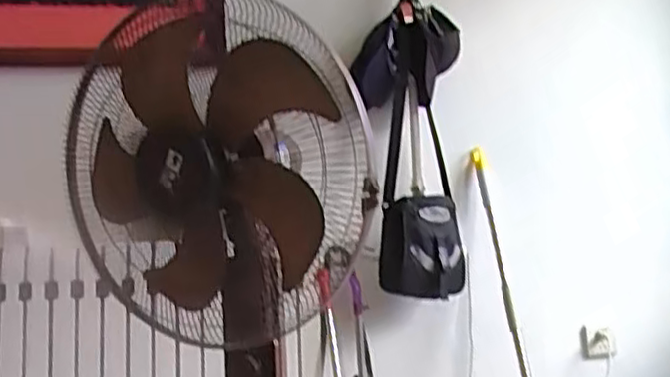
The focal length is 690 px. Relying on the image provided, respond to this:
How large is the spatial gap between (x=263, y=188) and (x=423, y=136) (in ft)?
2.822

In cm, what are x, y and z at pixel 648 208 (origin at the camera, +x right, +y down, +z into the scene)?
(86.1, 5.6, 189.9)

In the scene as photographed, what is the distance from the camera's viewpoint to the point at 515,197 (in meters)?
1.849

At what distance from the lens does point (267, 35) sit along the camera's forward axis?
35.87 inches

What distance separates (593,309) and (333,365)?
2.343 feet

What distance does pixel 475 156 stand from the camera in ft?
5.935

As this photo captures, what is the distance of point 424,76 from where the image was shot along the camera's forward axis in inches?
66.56

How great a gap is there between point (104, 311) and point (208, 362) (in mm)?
342

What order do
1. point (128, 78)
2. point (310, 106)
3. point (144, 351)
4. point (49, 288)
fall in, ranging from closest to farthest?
point (310, 106) → point (128, 78) → point (144, 351) → point (49, 288)

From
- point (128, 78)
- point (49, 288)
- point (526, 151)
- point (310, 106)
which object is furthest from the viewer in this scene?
point (526, 151)

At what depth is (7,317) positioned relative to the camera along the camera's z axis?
166.5 centimetres

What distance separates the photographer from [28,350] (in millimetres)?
1689

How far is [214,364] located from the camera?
4.769 feet

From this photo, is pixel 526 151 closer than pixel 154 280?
No

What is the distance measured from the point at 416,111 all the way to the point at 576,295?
2.151 ft

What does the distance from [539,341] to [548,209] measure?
0.349 metres

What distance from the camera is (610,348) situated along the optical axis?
182.5cm

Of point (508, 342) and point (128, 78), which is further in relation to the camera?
point (508, 342)

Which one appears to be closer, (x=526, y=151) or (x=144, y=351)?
(x=144, y=351)

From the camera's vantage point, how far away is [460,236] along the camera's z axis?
5.625ft

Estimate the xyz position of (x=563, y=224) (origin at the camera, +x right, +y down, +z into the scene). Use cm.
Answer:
(61.8, 9.8, 186.8)

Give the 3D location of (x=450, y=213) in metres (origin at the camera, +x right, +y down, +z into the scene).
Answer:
(0.277, 0.061, 1.666)

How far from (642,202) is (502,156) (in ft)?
1.386
